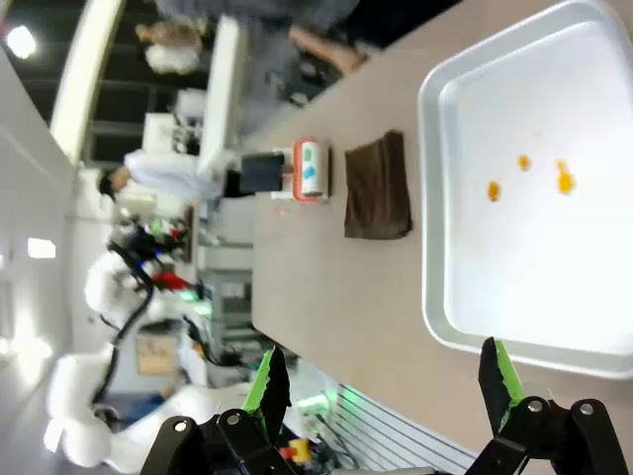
What is the depth value of the point at <516, 180>? I need it in cm. Reply in plain English.
Answer:
The distance between the camera and the point at <516, 180> comes out to 34 cm.
I'd like the distance from the camera to the point at <9, 181>. I need it in cm. Reply in plain English.
Answer:
In this image, the depth of the point at <9, 181> is roughly 237 cm.
camera to the point at <38, 306> distance pls
I need it in cm. Reply in plain English.
Answer:
The estimated depth of the point at <38, 306> from the camera is 324 cm.
